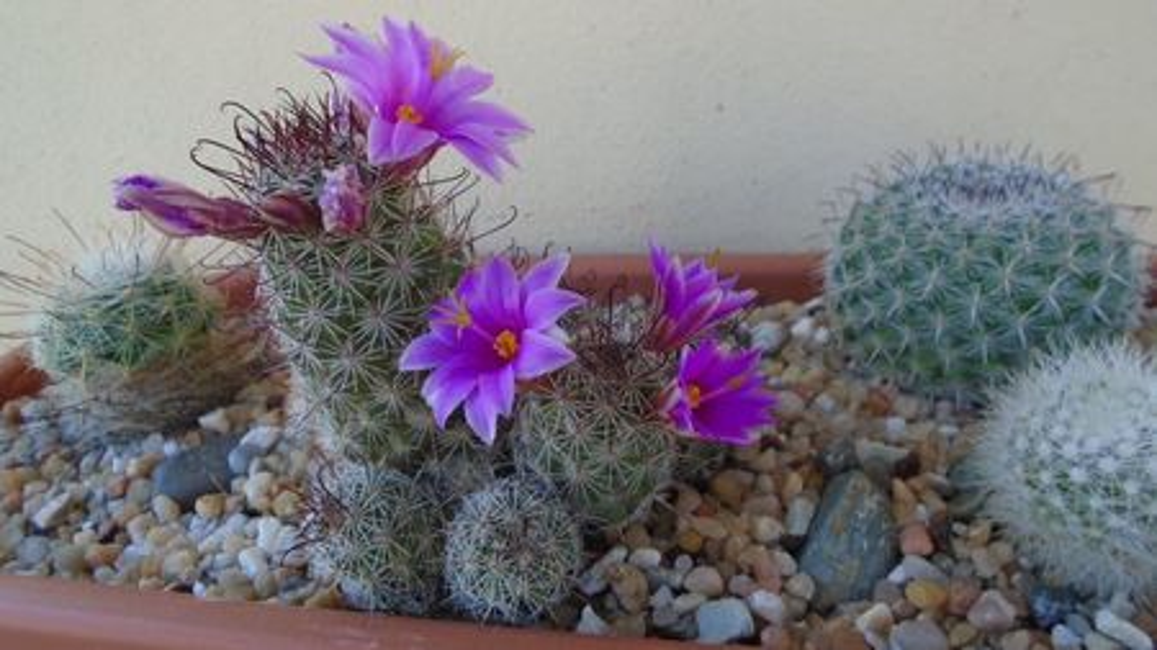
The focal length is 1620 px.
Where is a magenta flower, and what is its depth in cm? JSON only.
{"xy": [420, 96], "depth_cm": 30.6}
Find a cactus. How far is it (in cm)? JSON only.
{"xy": [978, 271], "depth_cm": 37.5}
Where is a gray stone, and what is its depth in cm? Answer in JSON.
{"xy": [849, 540], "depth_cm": 35.4}
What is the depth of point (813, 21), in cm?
43.2
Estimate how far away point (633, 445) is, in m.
0.329
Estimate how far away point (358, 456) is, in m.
0.343
